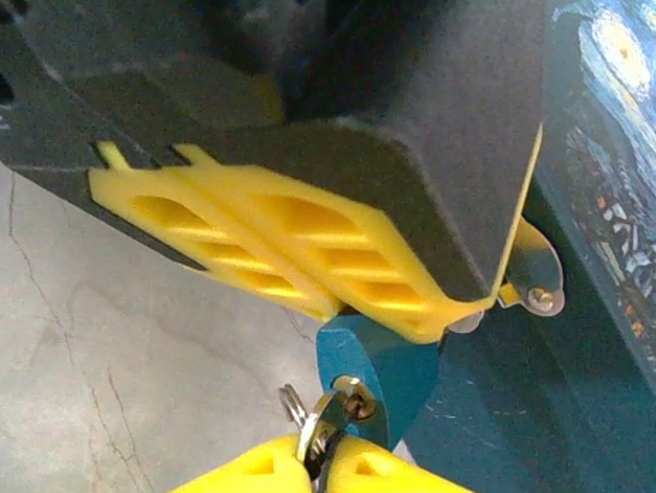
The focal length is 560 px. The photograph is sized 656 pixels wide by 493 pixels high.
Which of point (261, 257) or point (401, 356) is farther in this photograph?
point (401, 356)

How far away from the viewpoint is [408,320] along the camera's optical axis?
0.078 meters

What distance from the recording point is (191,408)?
126 millimetres

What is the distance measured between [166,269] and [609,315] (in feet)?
0.312

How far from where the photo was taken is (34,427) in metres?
0.107

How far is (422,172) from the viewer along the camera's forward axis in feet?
0.144

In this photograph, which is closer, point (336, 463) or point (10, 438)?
point (336, 463)

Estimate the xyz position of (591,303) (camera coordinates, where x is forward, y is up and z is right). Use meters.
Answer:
(0.100, -0.010, 0.047)

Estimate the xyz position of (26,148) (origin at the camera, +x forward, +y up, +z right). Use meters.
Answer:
(0.060, 0.011, -0.033)

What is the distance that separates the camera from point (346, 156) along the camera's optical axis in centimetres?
4.3

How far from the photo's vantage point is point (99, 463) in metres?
0.111

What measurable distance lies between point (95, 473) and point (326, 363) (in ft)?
0.188

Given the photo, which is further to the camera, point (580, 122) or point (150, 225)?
point (580, 122)

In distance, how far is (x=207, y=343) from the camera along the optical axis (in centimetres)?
13.3

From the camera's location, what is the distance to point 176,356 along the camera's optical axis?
12.8 cm

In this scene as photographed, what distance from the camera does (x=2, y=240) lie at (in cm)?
11.4

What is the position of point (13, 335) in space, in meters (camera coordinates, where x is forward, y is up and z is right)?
(0.110, -0.018, -0.064)

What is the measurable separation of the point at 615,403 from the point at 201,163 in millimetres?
93

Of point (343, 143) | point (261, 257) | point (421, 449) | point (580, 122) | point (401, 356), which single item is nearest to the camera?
point (343, 143)

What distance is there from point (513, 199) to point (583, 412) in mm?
68

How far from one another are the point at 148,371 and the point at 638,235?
0.353ft

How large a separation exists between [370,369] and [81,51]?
63 millimetres

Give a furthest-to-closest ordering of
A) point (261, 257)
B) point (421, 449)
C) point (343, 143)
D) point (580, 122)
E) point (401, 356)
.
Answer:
1. point (421, 449)
2. point (580, 122)
3. point (401, 356)
4. point (261, 257)
5. point (343, 143)
